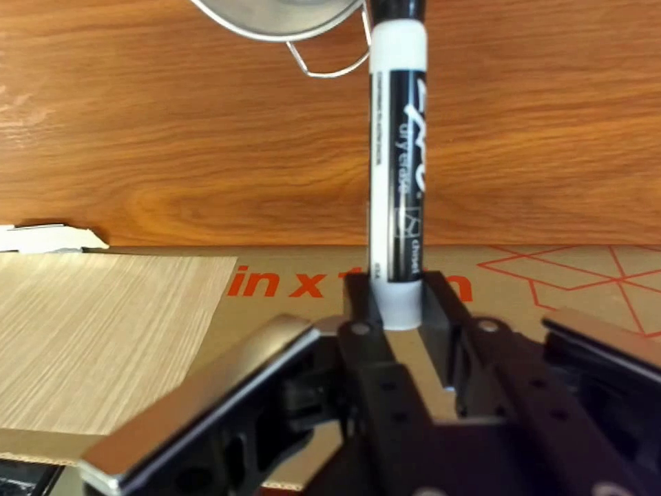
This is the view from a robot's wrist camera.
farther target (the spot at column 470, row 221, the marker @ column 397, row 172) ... The spot at column 470, row 221.
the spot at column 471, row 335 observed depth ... 124 millimetres.
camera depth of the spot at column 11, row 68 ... 309 millimetres.
